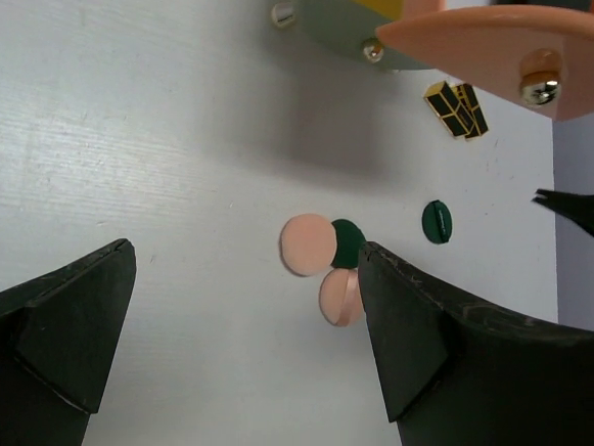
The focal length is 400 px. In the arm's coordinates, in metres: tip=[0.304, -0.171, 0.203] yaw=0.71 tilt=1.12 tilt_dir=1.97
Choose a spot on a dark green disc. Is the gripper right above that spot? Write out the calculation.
Dark green disc: at (350, 235)
Spot straight below the gripper: (121, 255)
Gap right in the image: about 0.226 m
Gap up in the image: about 0.023 m
Image right, in the arm's axes = (cos(yaw), sin(yaw)) = (cos(0.71), sin(0.71)) = (0.758, 0.652)
Image up, in the arm's axes = (-sin(yaw), cos(yaw)) = (-0.652, 0.758)
Move = gap right * image right + gap up * image up = 0.226 * (0.758, 0.652) + 0.023 * (-0.652, 0.758) = (0.156, 0.165) m
Target = tip + move = (0.304, -0.171) + (0.156, 0.165) = (0.460, -0.006) m
Distance to move = sqrt(0.156^2 + 0.165^2) = 0.227 m
Lined up (within 0.02 m)? 0.227 >= 0.02, so no
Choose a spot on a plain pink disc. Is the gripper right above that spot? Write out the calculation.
Plain pink disc: at (309, 240)
Spot straight below the gripper: (121, 255)
Gap right in the image: about 0.171 m
Gap up in the image: about 0.016 m
Image right, in the arm's axes = (cos(yaw), sin(yaw)) = (cos(0.71), sin(0.71)) = (0.758, 0.652)
Image up, in the arm's axes = (-sin(yaw), cos(yaw)) = (-0.652, 0.758)
Move = gap right * image right + gap up * image up = 0.171 * (0.758, 0.652) + 0.016 * (-0.652, 0.758) = (0.119, 0.124) m
Target = tip + move = (0.304, -0.171) + (0.119, 0.124) = (0.423, -0.047) m
Distance to move = sqrt(0.119^2 + 0.124^2) = 0.172 m
Lined up (within 0.02 m)? 0.172 >= 0.02, so no
